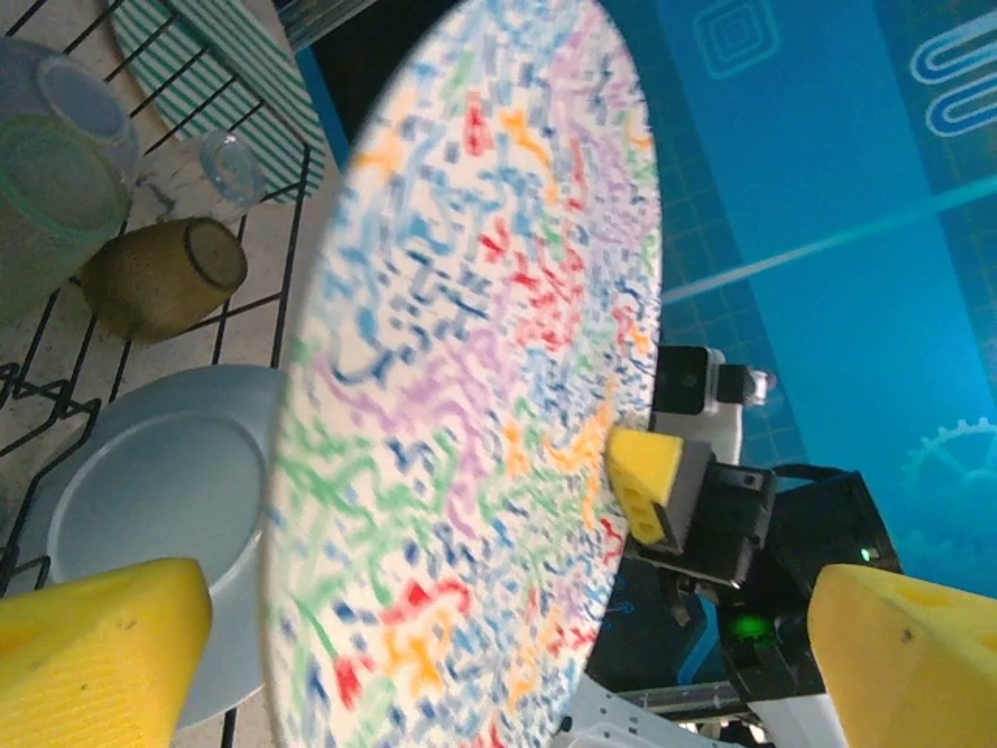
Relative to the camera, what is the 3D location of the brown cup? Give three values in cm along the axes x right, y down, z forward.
[-20.8, -5.7, 36.7]
